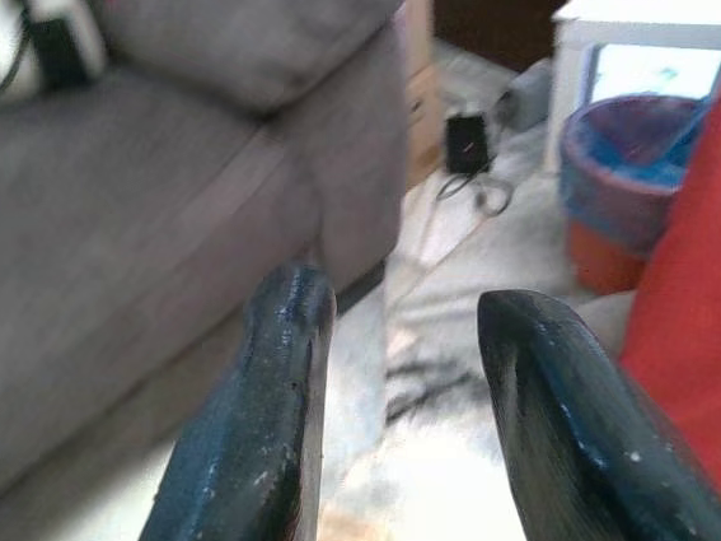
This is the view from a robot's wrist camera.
Which one is farther, camera-wise: the spot at pixel column 109, row 227 or the spot at pixel column 356, row 423?
(A) the spot at pixel column 356, row 423
(B) the spot at pixel column 109, row 227
-> A
Give the depth of the spot at pixel column 658, row 106 relative to the camera.
(A) 47.0 cm
(B) 27.1 cm
(C) 15.7 cm
(D) 81.3 cm
-> D
Tell me if the spot at pixel column 487, row 354 is nearer to the camera than 22 cm.
(A) Yes
(B) No
-> A
how far away is the spot at pixel column 96, row 209 from the camera in this shot
(A) 24.0 cm
(B) 5.0 cm
(C) 52.5 cm
(D) 11.0 cm
-> C
dist the spot at pixel column 345, row 120 to the spot at pixel column 487, row 354?
(A) 93.6 cm
(B) 40.4 cm
(C) 142.5 cm
(D) 61.5 cm
-> D
What is the distance between the spot at pixel column 658, row 106 and the spot at pixel column 356, row 423, measured point to point?
(A) 68.7 cm
(B) 31.7 cm
-> A
How far is the spot at pixel column 96, row 209 located from the spot at pixel column 109, row 227?
(A) 1.3 cm
(B) 4.4 cm
(C) 2.4 cm
-> C
